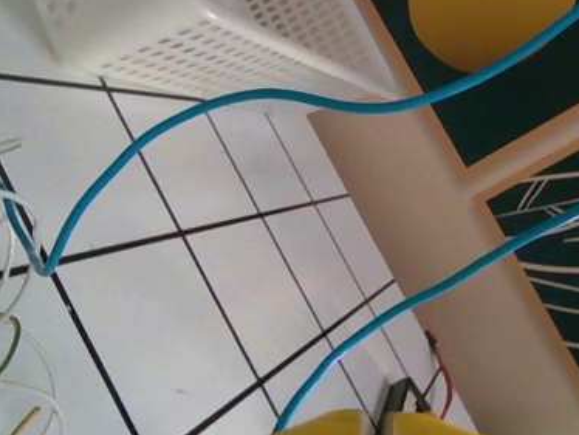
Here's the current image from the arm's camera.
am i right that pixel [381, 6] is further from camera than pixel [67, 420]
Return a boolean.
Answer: true
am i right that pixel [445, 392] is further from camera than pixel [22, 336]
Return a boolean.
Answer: true
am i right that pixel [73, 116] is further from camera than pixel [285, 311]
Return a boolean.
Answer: false
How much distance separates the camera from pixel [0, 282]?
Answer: 26.2 cm
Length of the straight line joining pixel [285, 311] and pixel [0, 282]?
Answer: 20.4 cm
